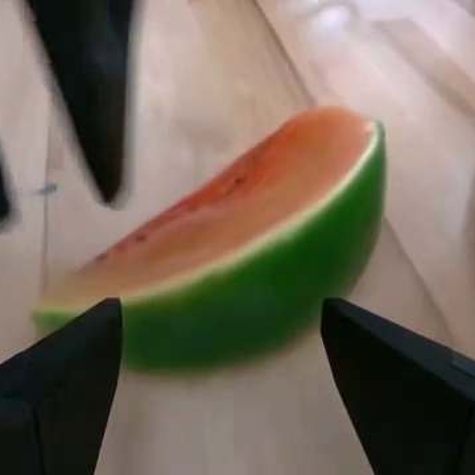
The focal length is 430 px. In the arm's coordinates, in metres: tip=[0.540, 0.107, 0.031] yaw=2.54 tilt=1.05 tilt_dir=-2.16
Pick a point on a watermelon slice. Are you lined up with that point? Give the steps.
Watermelon slice: at (230, 251)
Spot straight below the gripper: (228, 361)
Error right in the picture ≈ 0.000 m
Error up in the picture ≈ 0.017 m
Picture right, in the arm's axes = (cos(yaw), sin(yaw)) = (cos(2.54), sin(2.54)) = (-0.824, 0.566)
Picture up, in the arm's axes = (-sin(yaw), cos(yaw)) = (-0.566, -0.824)
Move = error right * picture right + error up * picture up = 0.000 * (-0.824, 0.566) + 0.017 * (-0.566, -0.824) = (-0.010, -0.014) m
Goal = tip + move = (0.540, 0.107) + (-0.010, -0.014) = (0.530, 0.093) m
Distance to move = sqrt((-0.010)^2 + (-0.014)^2) = 0.017 m
Lined up (within 0.02 m)? 0.017 < 0.02, so yes
